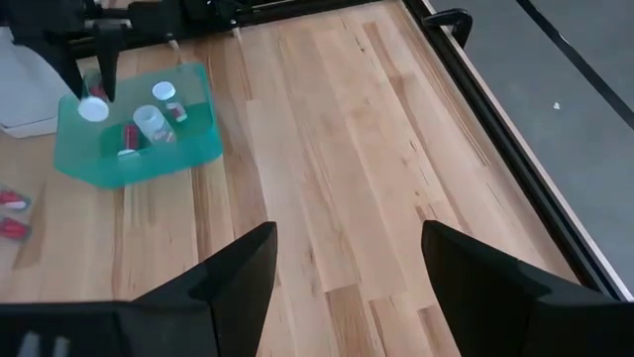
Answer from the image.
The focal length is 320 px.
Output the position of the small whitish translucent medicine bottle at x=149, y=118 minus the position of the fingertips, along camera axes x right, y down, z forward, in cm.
(-23.1, -9.4, 29.4)

